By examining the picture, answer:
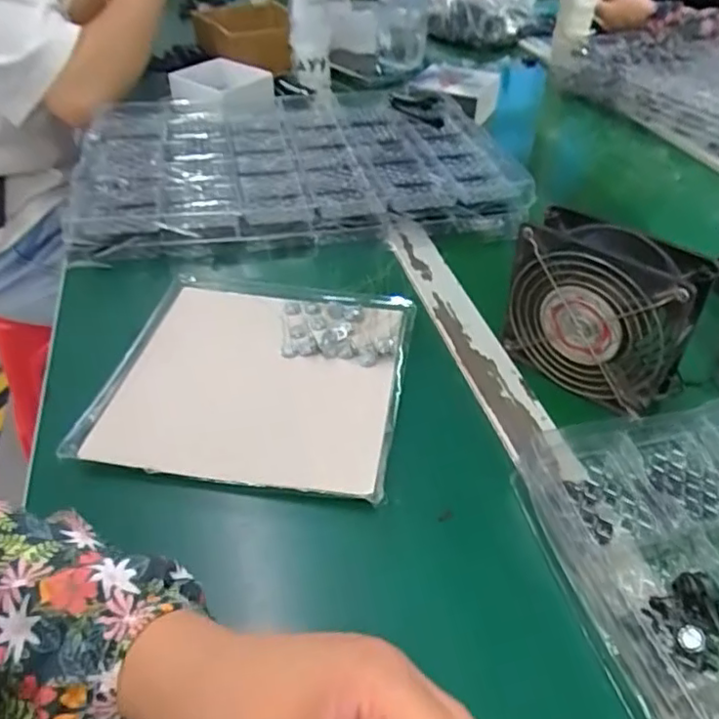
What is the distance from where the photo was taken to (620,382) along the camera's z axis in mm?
425

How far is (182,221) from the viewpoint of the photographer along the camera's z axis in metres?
0.577

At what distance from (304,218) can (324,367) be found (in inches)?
7.08

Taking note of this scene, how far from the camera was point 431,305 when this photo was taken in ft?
1.716

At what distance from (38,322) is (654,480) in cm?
99.8

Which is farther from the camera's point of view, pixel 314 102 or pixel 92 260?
pixel 314 102

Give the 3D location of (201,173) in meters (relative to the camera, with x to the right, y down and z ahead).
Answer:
(-0.171, -0.201, 0.665)

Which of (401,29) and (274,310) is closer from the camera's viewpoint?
(274,310)

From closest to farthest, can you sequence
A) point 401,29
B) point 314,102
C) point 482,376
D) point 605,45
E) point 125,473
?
point 125,473, point 482,376, point 314,102, point 605,45, point 401,29

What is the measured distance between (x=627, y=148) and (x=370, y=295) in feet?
2.310

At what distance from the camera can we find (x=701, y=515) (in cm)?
35.3

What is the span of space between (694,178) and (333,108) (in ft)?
1.743

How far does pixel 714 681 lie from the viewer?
0.928ft

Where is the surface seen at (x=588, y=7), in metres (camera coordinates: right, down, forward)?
(0.402, -0.619, 1.081)

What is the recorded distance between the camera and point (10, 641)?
23.8cm

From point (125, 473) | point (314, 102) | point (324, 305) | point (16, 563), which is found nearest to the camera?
point (16, 563)

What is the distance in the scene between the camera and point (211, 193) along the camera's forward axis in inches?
24.51

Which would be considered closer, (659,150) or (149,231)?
(149,231)

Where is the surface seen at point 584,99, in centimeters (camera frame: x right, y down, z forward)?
(36.8, -42.6, 100.6)

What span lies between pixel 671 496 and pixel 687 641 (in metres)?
0.096

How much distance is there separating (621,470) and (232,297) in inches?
13.17

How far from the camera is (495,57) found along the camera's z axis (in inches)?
49.58

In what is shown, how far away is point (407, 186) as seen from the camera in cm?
66.1
